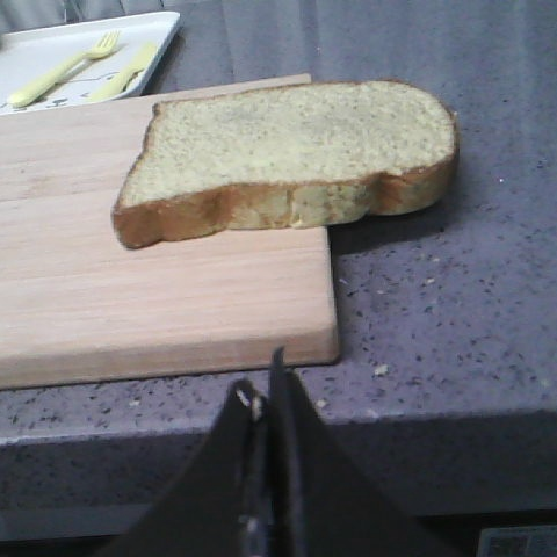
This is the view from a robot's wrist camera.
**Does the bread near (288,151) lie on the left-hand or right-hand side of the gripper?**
Compared with the jaws, the bread near (288,151) is off to the right.

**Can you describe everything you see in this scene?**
A slice of bread lies partly on a light wooden board and sticks out past its right edge. Behind the board, at the top left, is a white tray holding a pale yellow fork and another pale yellow utensil. My dark gripper is at the bottom of the view, in front of the speckled counter.

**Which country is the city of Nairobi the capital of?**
Nairobi is the capital of Kenya.

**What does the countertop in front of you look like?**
It is a dark, bluish-grey countertop with light speckles.

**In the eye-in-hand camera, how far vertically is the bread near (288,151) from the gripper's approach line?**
To line the gripper up with the bread near (288,151) in its own frame, it must move 3.1 cm up.

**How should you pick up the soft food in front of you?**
I should grip it gently by the crust so that it doesn't get squashed or torn.

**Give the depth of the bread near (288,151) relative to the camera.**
The range from the camera to the bread near (288,151) is 24.2 cm.

